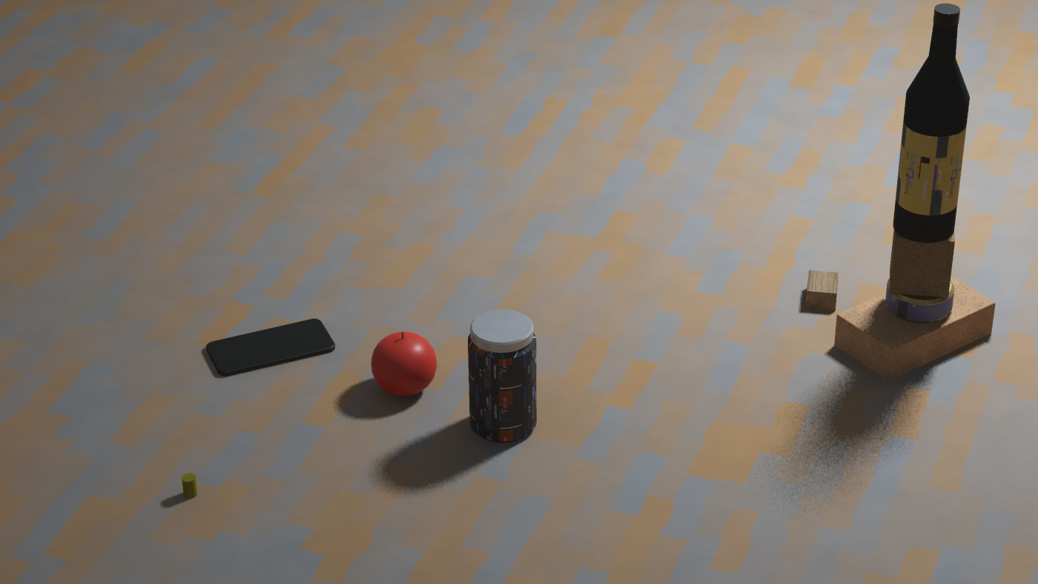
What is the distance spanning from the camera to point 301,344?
9.168ft

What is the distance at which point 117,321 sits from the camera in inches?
112.57

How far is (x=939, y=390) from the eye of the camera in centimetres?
271.2

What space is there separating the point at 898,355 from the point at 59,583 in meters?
1.062

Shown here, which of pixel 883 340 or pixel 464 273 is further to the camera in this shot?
pixel 464 273

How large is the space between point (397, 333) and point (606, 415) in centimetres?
28.0

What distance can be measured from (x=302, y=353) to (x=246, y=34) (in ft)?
3.147

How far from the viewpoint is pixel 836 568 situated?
7.960 ft

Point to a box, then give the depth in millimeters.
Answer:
(910, 340), 2721 millimeters

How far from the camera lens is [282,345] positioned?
2.793 metres

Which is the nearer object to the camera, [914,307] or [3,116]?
[914,307]

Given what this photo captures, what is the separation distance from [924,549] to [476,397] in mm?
557

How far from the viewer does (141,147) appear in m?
3.255

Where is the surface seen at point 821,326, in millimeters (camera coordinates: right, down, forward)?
(395, 45, 2836)

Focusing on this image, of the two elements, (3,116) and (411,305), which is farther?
(3,116)

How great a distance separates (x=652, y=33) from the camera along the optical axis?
3568 millimetres

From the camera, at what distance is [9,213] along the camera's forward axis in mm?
3097

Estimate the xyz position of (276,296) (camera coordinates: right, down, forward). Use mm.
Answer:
(-326, 5, 2908)
